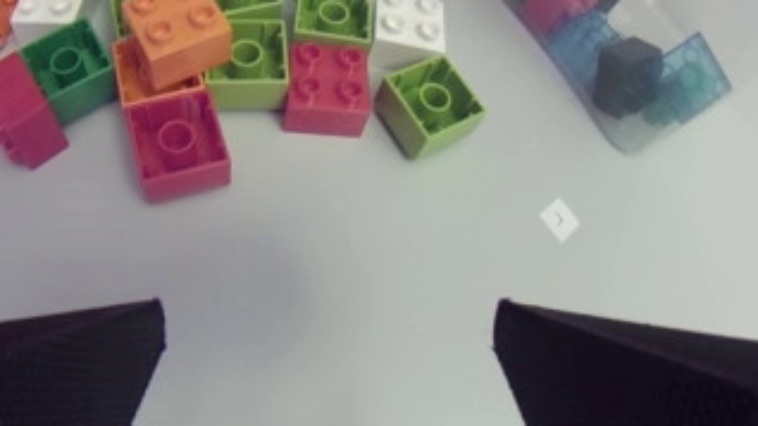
In pixel coordinates with the origin at the top-left and y increasing downward, which has the larger y value: the orange brick @ column 175, row 20 or the magenta brick @ column 322, row 108?
Answer: The magenta brick
If this photo were mirrored left-to-right, would the magenta brick @ column 322, row 108 then appear to the left of the orange brick @ column 175, row 20?
Answer: Yes
Gust hitting the orange brick @ column 175, row 20 on its outward-facing side: would it move left or right in the photo?
Answer: Right
